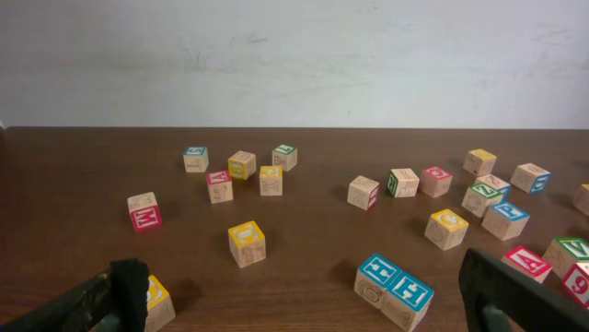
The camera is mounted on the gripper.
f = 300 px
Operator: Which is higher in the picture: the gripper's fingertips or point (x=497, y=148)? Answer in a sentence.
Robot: Point (x=497, y=148) is higher in the picture.
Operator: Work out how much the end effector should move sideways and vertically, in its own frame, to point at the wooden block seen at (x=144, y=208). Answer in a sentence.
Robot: The sideways and vertical offset from the gripper's axis to the wooden block seen at (x=144, y=208) is 177 mm left and 127 mm down.
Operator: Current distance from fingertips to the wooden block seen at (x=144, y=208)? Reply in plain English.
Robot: Straight-line range from the fingertips to the wooden block seen at (x=144, y=208): 310 mm.
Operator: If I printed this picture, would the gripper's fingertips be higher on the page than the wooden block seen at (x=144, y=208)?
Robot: No.
